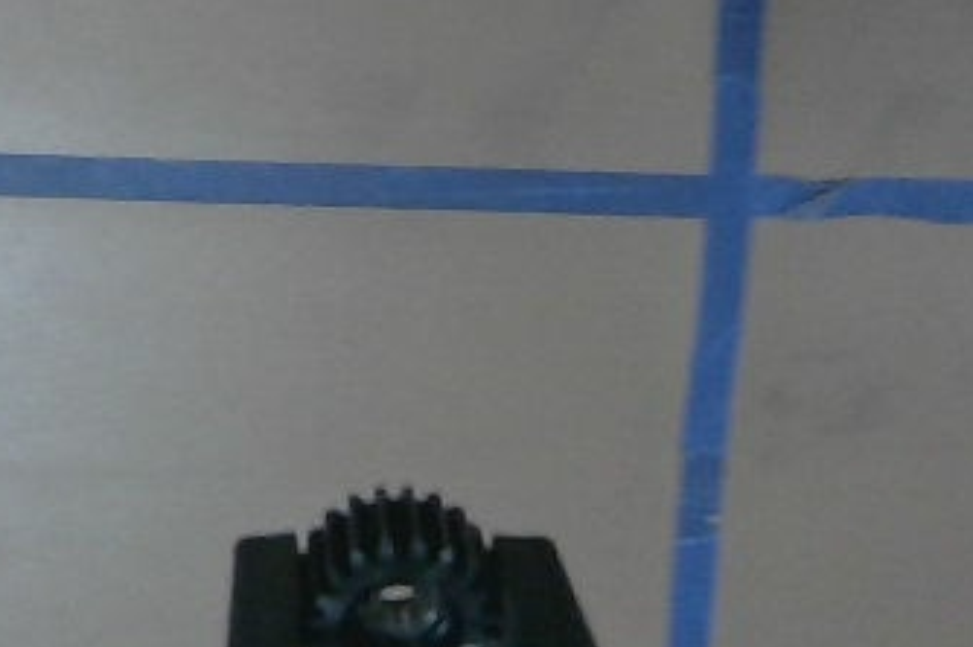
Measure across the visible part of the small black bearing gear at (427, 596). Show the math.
True size ≈ 2.0 cm
Opposite edges: (311, 601), (495, 594)
Size in pixels = √((495 - 311)² + (601 - 594)²) = 184 px
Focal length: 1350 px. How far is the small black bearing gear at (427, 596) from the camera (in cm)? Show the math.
Distance from the camera = focal length · true size / size in pixels = 1350 · 2.0 / 184 = 14.7 cm
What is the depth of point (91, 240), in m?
0.306
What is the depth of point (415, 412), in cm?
31.4
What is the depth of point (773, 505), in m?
0.315
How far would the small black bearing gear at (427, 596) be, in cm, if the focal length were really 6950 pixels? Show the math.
Distance from the camera = focal length · true size / size in pixels = 6950 · 2.0 / 184 = 75.5 cm
